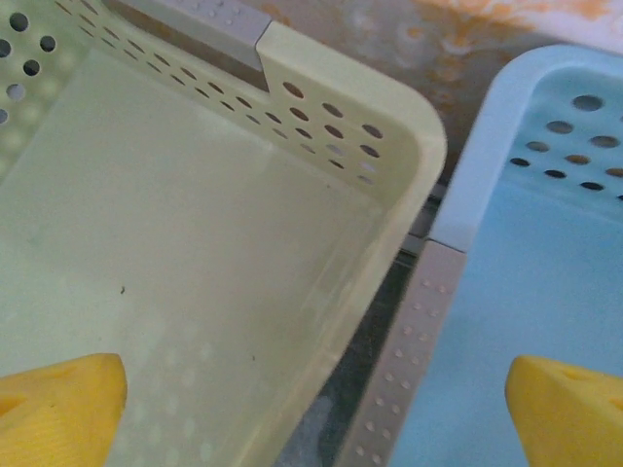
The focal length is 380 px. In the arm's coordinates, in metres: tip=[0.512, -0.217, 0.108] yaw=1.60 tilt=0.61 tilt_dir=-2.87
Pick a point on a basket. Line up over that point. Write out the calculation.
Basket: pixel (204, 224)
Going straight down, the gripper lands at: (321, 366)
Offset right in the image ≈ -0.072 m
Offset up in the image ≈ 0.052 m
Image right, in the arm's axes = (cos(yaw), sin(yaw)) = (cos(1.60), sin(1.60)) = (-0.029, 1.000)
Image up, in the arm's axes = (-sin(yaw), cos(yaw)) = (-1.000, -0.029)
Move = offset right × image right + offset up × image up = -0.072 × (-0.029, 1.000) + 0.052 × (-1.000, -0.029) = (-0.050, -0.074) m
Target = tip + move = (0.512, -0.217) + (-0.050, -0.074) = (0.462, -0.291) m
Length of the move = √((-0.050)² + (-0.074)²) = 0.089 m
Lined up to begin with (within 0.02 m)? 0.089 ≥ 0.02, so no
